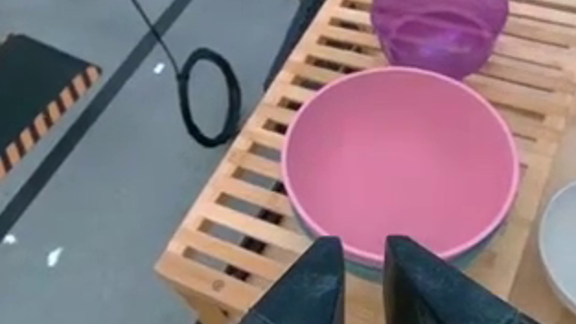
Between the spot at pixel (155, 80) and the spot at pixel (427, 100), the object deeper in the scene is the spot at pixel (155, 80).
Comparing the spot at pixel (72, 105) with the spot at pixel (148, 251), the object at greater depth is the spot at pixel (72, 105).
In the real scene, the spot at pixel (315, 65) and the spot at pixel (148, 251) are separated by 4ft, point to point.
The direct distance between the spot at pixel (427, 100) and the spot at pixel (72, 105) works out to 6ft.
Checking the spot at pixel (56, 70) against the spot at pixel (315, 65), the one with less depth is the spot at pixel (315, 65).
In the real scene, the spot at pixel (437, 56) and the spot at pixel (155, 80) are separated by 5ft, point to point.
